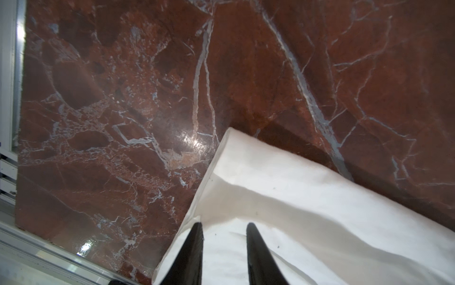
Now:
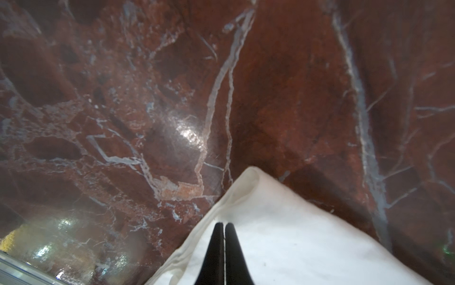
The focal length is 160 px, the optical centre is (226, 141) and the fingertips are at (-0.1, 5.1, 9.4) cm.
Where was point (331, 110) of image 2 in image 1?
[277, 76]
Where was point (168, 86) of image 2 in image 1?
[165, 78]
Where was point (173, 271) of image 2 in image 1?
[185, 232]
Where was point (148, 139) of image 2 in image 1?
[155, 120]
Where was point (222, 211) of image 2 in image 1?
[214, 171]
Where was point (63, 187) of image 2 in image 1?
[96, 172]
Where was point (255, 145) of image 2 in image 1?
[231, 112]
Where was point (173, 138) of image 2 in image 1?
[173, 116]
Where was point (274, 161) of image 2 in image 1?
[247, 123]
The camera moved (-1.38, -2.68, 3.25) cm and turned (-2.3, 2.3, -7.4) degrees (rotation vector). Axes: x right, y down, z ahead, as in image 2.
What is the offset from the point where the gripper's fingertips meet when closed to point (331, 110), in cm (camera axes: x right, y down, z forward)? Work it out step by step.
In image 1: (277, 76)
Lens distortion: small
Corrected for the turn = (277, 76) rotated by (2.3, -2.3, 7.4) degrees = (279, 76)
Shift in x = 279 - 331 = -52 px
Pixels from centre = 279 - 226 = 53 px
Depth = (focal length × move right - pixels from centre × move ahead) / shift = (160 × (-1.38) - 53 × 3.25) / (-52) = (-220.8 - 172.25) / (-52) = -393.05 / (-52) = 7.6 cm
Right of the camera = (x - centre x) × depth / focal length = (331 - 226) × 7.6 / 160 = 5.0 cm
Down from the camera = (y - centre y) × depth / focal length = (110 - 141) × 7.6 / 160 = -1.5 cm
Offset = (right, down, depth) - fingertips = (5.0, -1.5, 7.6) - (-0.1, 5.1, 9.4) = (5.1, -6.6, -1.8) cm
Is that point where the fingertips would close? no
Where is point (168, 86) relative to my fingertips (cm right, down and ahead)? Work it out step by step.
In image 1: (165, 78)
Lens distortion: small, but non-square pixels can throw off triangulation
Depth by eye ≈ 7.8 cm
Right of the camera ≈ -2.8 cm
Down from the camera ≈ -2.5 cm
Offset = (right, down, depth) - fingertips = (-2.8, -2.5, 7.8) - (-0.1, 5.1, 9.4) = (-2.7, -7.6, -1.6) cm
Is that point where the fingertips would close? no
